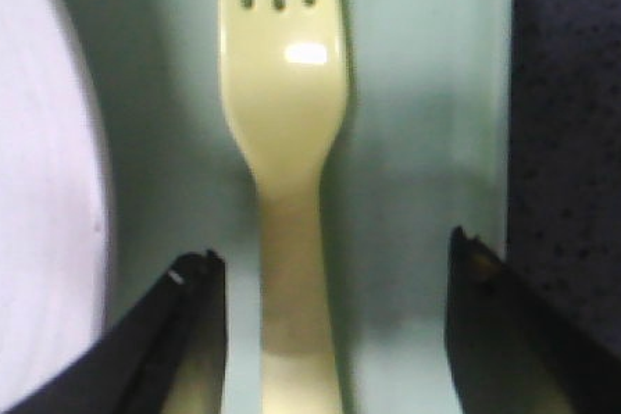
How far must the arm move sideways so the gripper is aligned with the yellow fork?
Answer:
Left: 10 millimetres.
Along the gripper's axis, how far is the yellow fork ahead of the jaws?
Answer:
Around 33 millimetres.
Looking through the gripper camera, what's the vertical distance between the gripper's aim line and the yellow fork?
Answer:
Up: 34 millimetres.
